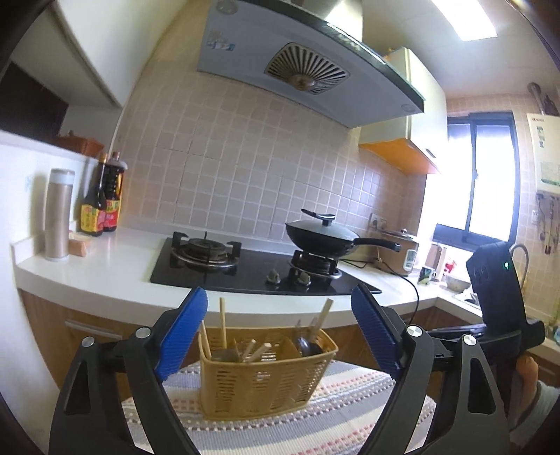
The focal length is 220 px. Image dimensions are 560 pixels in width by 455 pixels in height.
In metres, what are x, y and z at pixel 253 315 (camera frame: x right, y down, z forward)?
(-0.051, 0.159, 0.390)

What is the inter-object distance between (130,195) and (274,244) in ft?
2.308

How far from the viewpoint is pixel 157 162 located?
0.761 metres

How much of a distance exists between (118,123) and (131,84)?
7.19 inches

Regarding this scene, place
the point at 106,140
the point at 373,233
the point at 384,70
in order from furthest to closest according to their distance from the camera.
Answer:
the point at 373,233, the point at 106,140, the point at 384,70

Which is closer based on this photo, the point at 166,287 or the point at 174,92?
the point at 166,287

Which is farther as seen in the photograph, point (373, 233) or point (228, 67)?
point (373, 233)

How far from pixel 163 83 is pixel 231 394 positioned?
1087 mm

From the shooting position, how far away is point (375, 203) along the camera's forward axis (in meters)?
1.280

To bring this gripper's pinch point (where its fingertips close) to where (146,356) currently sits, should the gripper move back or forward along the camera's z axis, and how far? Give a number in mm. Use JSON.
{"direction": "back", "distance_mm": 70}

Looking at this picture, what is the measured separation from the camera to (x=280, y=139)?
0.960 m

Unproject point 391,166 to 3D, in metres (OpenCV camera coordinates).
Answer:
(0.766, -0.450, 1.290)

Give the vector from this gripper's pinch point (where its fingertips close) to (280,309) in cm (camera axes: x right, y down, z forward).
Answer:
(0.1, 12.9, 30.2)

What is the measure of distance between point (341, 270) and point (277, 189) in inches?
18.55

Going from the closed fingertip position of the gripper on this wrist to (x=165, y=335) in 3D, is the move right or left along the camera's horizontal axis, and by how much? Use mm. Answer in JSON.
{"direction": "left", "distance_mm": 48}

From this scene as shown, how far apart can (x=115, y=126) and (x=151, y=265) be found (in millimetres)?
653

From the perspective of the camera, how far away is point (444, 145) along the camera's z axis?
100.6cm

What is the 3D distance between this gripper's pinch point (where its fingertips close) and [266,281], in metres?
0.456

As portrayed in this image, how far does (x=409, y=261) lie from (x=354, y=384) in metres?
0.936

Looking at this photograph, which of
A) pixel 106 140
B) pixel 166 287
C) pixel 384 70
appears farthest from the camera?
pixel 106 140

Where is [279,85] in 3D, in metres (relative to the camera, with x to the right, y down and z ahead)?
(0.000, -0.691, 0.842)

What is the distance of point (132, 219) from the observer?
751 millimetres

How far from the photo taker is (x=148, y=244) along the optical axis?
61.6 centimetres

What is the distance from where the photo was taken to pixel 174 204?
2.712ft

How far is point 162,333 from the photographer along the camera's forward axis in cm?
7.5

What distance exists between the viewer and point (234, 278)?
0.537m

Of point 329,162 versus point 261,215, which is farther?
point 329,162
